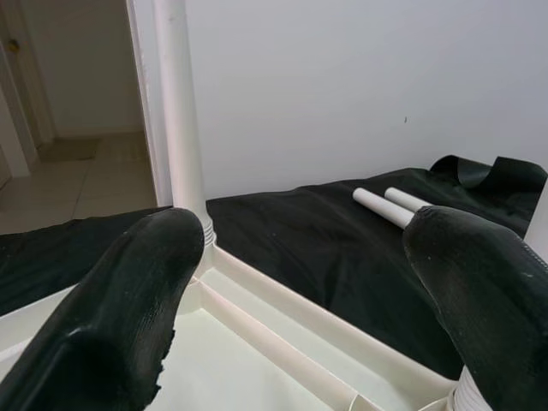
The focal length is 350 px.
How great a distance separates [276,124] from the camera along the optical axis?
623 mm

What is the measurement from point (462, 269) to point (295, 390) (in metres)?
0.26

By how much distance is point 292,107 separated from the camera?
0.62m

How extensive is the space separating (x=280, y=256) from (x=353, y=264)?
10.5 cm

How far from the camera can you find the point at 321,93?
63.6 centimetres

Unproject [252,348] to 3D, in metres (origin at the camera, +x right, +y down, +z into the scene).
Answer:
(-0.025, 0.140, 0.336)

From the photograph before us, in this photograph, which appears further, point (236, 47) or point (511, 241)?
point (236, 47)

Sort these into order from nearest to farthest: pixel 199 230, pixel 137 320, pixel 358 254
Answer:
pixel 137 320, pixel 199 230, pixel 358 254

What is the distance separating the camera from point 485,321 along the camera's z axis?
69 millimetres

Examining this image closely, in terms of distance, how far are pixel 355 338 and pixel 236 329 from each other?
0.12 meters

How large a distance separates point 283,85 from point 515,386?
595 millimetres

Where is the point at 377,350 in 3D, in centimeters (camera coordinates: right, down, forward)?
(8.7, 12.7, 30.1)

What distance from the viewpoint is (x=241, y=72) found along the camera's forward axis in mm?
574

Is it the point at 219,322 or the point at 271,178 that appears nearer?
the point at 219,322

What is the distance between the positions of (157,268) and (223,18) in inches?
22.01

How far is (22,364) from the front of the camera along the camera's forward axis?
0.06 m

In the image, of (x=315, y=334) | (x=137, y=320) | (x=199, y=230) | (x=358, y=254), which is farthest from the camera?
(x=358, y=254)

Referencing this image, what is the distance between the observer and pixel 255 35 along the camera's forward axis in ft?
1.84

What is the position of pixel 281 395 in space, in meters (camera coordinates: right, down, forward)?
(0.003, 0.159, 0.288)

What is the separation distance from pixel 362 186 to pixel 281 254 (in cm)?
28.2

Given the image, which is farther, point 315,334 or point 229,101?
point 229,101

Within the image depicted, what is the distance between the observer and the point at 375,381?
292 mm

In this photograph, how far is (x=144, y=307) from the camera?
0.06 metres
